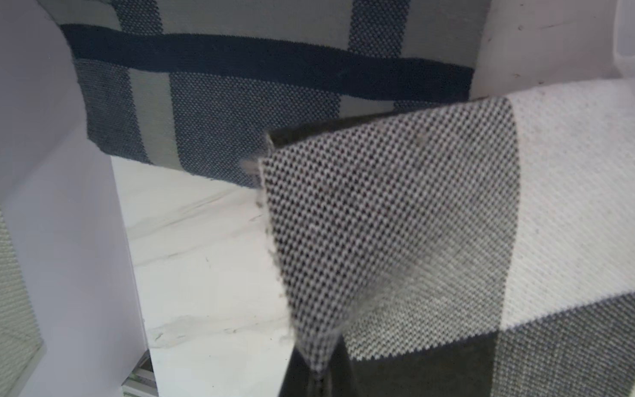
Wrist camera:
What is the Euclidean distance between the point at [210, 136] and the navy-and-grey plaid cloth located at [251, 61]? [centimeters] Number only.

5.7

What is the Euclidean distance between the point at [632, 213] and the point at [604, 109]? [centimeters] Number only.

3.4

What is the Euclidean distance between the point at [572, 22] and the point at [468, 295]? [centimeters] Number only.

18.3

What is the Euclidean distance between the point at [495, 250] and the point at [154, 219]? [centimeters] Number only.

32.5

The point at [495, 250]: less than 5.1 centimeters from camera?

nope

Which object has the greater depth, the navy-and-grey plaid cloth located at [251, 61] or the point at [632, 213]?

navy-and-grey plaid cloth located at [251, 61]

